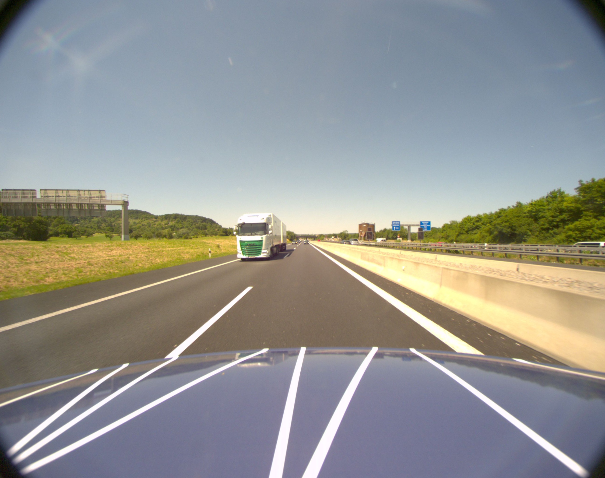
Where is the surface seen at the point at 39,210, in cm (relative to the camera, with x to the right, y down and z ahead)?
(-4023, -469, 3234)

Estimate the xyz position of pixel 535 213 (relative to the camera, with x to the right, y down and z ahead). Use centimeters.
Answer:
(5231, -635, 4800)

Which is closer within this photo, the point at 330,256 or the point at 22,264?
the point at 22,264

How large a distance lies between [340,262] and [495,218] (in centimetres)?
6762

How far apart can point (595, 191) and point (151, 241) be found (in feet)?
233

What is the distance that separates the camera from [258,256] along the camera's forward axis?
16.2 meters

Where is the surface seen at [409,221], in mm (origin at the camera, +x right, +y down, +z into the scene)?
(38760, -7329, 77759)

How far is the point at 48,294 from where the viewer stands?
767cm

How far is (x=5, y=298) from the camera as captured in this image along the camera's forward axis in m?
7.18

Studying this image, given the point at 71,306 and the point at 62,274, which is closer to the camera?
the point at 71,306

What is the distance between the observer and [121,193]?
31.7 meters

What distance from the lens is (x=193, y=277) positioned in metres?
10.2

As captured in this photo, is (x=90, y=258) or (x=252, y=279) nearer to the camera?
(x=252, y=279)

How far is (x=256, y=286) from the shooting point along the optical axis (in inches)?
307

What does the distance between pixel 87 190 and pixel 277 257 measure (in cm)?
3445

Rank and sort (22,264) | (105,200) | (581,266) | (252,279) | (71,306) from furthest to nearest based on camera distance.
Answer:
(105,200), (581,266), (22,264), (252,279), (71,306)

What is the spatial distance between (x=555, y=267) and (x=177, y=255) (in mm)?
30698

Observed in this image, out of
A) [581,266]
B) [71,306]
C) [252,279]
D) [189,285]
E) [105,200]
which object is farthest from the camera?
[105,200]

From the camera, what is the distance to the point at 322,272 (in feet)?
34.3

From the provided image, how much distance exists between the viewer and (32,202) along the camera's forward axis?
101ft

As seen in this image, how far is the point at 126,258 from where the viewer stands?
1701 centimetres

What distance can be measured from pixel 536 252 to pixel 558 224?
34.4 meters

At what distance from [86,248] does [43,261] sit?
5.34m
